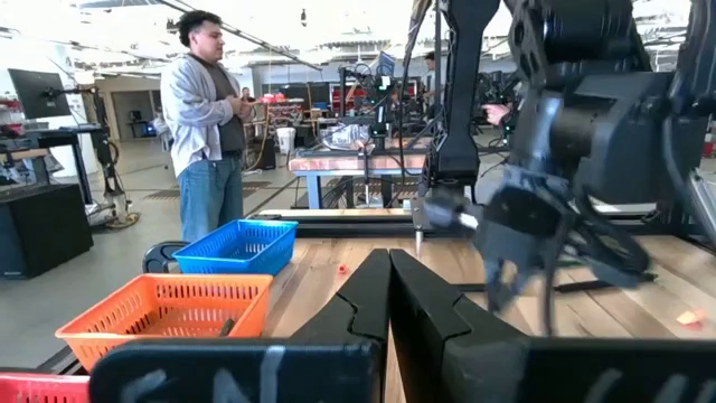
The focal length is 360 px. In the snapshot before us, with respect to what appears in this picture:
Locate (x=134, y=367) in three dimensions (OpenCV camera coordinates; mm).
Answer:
(-22, 16, 34)

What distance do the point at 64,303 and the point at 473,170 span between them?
256.2 centimetres

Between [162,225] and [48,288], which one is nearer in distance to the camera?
[48,288]

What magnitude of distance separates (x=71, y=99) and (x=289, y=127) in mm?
2277

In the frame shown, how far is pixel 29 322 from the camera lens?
6.422 feet

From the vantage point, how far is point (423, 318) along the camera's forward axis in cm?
7.0

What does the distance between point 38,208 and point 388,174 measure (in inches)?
101.37

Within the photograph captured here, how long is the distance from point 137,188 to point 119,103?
1.121 meters

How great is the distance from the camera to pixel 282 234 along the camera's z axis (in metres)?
0.516

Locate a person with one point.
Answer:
(208,112)

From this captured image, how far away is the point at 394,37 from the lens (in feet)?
14.462

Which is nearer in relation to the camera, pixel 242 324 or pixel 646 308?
pixel 242 324

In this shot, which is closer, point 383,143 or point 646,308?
point 646,308

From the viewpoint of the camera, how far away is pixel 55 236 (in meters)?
2.650

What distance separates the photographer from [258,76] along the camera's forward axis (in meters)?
4.664

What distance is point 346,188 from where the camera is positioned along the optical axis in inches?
98.69

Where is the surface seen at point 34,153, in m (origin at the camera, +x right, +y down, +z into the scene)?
(-2.810, -0.437, 3.087)

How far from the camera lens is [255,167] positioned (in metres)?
5.110
